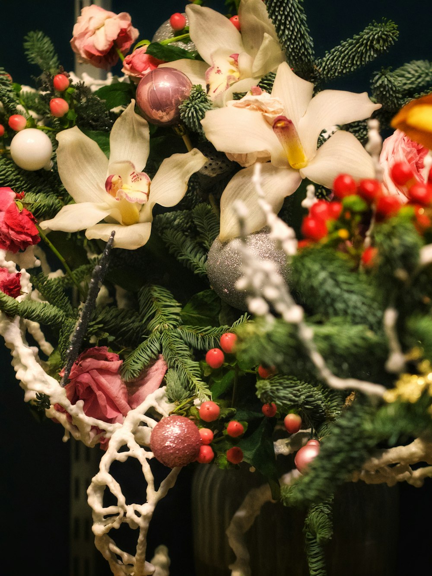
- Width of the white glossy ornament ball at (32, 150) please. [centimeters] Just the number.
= 4.2
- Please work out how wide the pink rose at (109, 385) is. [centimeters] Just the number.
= 9.3
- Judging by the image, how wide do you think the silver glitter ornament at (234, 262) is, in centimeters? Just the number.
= 7.1
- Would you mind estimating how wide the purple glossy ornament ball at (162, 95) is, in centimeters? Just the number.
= 5.6
